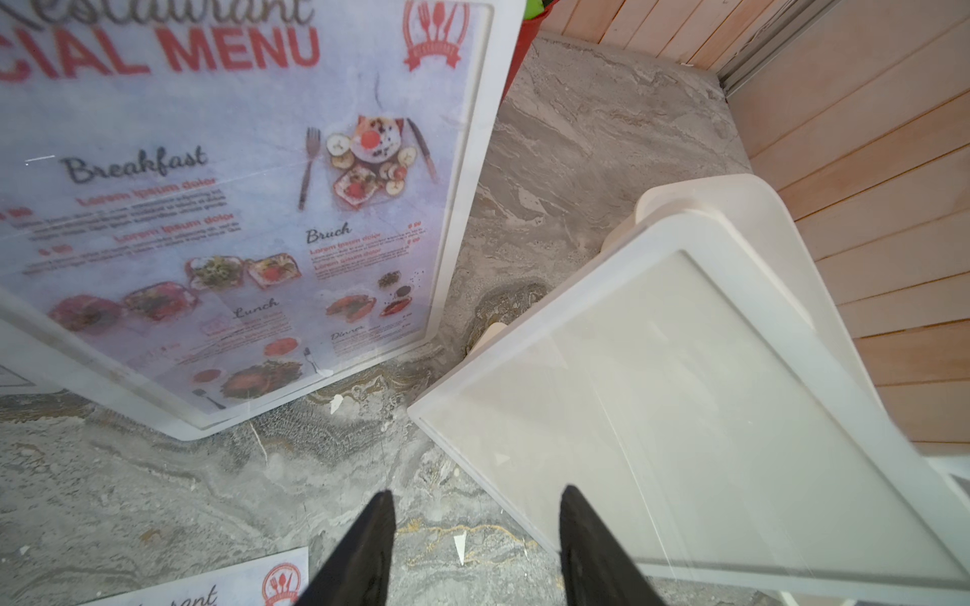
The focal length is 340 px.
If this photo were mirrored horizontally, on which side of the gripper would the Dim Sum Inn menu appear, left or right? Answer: Right
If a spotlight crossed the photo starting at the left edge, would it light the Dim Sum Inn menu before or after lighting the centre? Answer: Before
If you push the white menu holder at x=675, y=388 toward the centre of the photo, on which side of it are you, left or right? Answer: Right
